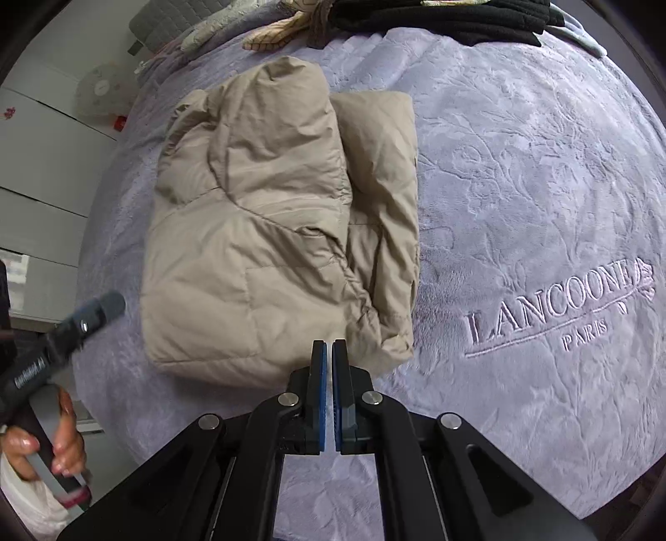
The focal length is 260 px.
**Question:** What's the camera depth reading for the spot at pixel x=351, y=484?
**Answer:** About 7.8 inches

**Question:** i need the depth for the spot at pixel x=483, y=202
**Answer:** About 8.0 inches

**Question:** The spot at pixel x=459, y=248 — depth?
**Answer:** About 8.2 inches

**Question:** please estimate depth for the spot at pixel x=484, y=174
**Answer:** About 8.1 inches

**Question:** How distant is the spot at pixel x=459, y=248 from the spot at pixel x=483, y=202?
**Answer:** About 2.1 inches

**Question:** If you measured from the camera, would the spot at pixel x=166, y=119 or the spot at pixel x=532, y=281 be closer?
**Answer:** The spot at pixel x=532, y=281

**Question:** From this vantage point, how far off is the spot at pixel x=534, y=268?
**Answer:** About 6.9 inches

